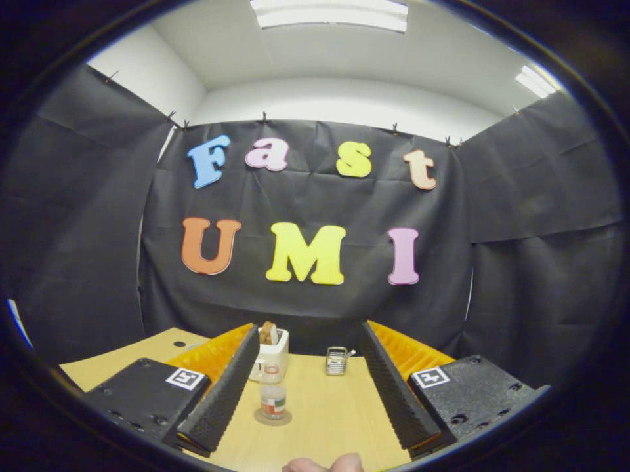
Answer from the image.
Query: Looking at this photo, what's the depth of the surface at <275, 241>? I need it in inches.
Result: 38 inches
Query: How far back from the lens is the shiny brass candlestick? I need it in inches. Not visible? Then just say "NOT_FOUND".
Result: NOT_FOUND
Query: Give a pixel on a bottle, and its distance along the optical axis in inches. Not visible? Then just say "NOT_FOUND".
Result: <273, 400>, 14 inches
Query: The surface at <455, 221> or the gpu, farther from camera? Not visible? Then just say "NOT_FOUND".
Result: NOT_FOUND
